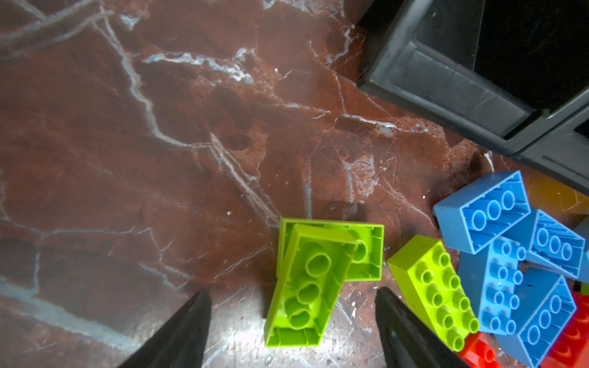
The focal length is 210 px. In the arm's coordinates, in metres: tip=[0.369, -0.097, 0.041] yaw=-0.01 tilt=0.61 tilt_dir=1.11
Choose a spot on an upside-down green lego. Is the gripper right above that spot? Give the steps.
Upside-down green lego: pixel (303, 286)
Where the gripper would land: (287, 290)
Offset right in the picture ~ 0.008 m
Offset up in the picture ~ 0.002 m
Picture right, in the arm's axes = (cos(yaw), sin(yaw)) = (cos(-0.01), sin(-0.01)) = (1.000, -0.010)
Picture up, in the arm's axes = (-sin(yaw), cos(yaw)) = (0.010, 1.000)
Move = offset right * picture right + offset up * picture up = 0.008 * (1.000, -0.010) + 0.002 * (0.010, 1.000) = (0.008, 0.002) m
Target = tip + move = (0.369, -0.097) + (0.008, 0.002) = (0.377, -0.095) m
Distance to move = sqrt(0.008**2 + 0.002**2) = 0.008 m
Lined up (within 0.02 m)? 0.008 < 0.02, so yes
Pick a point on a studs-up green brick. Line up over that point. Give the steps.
Studs-up green brick: pixel (436, 293)
Where the gripper would land: (287, 290)
Offset right in the picture ~ 0.094 m
Offset up in the picture ~ -0.011 m
Picture right, in the arm's axes = (cos(yaw), sin(yaw)) = (cos(-0.01), sin(-0.01)) = (1.000, -0.010)
Picture up, in the arm's axes = (-sin(yaw), cos(yaw)) = (0.010, 1.000)
Move = offset right * picture right + offset up * picture up = 0.094 * (1.000, -0.010) + (-0.011) * (0.010, 1.000) = (0.094, -0.012) m
Target = tip + move = (0.369, -0.097) + (0.094, -0.012) = (0.463, -0.109) m
Distance to move = sqrt(0.094**2 + (-0.012)**2) = 0.095 m
Lined up to begin with (within 0.02 m)? 0.095 >= 0.02, so no
